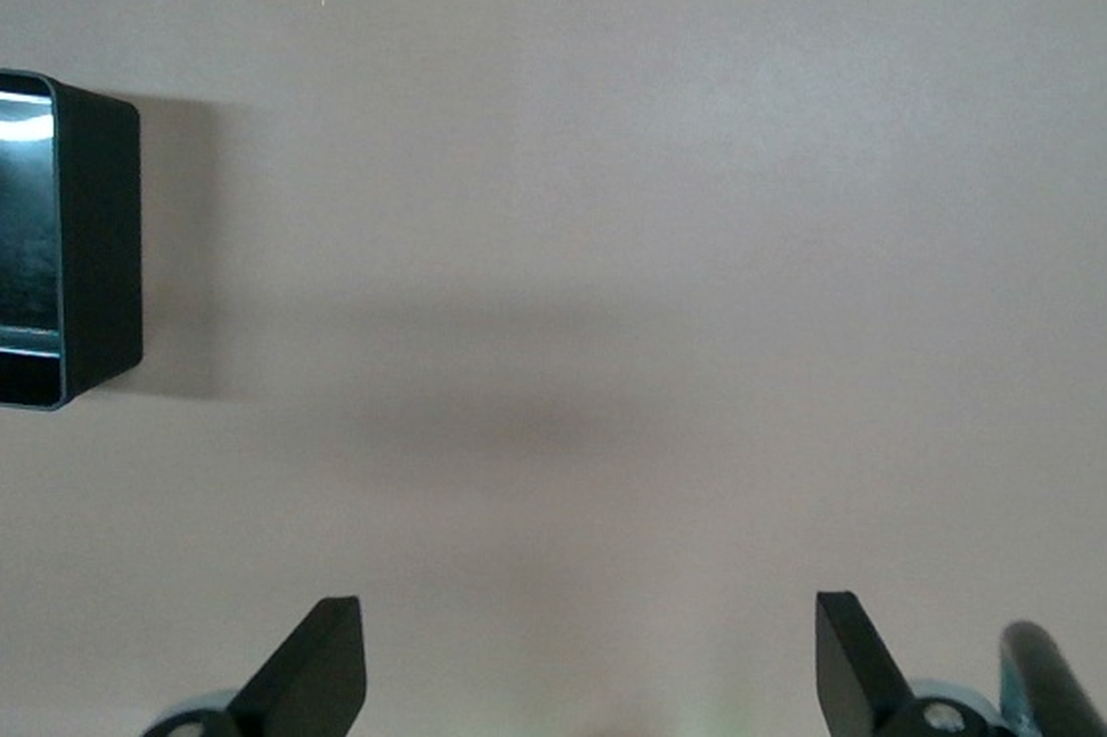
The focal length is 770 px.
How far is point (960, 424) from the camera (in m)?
0.65
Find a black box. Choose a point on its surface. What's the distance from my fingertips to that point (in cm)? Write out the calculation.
Where the fingertips would meet: at (590, 606), depth ≈ 16.4 cm
Black box: at (68, 140), depth ≈ 53.5 cm
Ahead = object depth - fingertip depth = 53.5 - 16.4 = 37.1 cm
Right of the fingertips ≈ -39.1 cm
Down from the fingertips ≈ -19.1 cm
Total distance = √(ahead² + right² + down²) = √(37.1² + (-39.1)² + (-19.1)²) = 57.2 cm
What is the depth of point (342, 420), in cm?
67.0
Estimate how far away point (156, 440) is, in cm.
67.8
